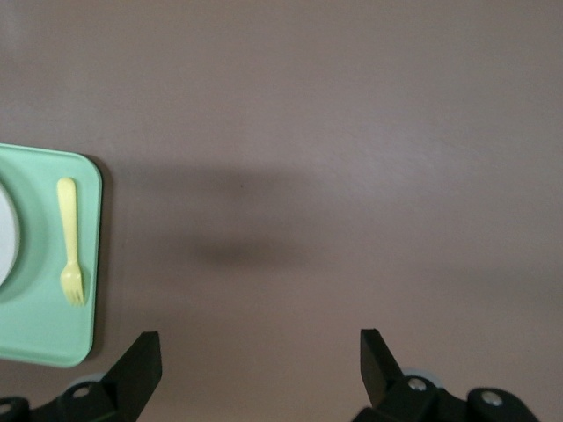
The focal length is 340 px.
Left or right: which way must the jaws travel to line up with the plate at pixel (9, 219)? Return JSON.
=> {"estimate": "left"}
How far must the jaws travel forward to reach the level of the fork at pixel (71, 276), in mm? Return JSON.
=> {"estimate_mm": 243}
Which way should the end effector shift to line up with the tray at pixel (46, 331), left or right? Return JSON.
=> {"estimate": "left"}
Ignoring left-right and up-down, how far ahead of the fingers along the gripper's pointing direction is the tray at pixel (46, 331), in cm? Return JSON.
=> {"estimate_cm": 25.1}
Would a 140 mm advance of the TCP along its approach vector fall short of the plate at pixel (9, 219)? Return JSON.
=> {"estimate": true}
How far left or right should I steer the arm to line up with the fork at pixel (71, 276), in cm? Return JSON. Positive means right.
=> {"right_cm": -24.3}
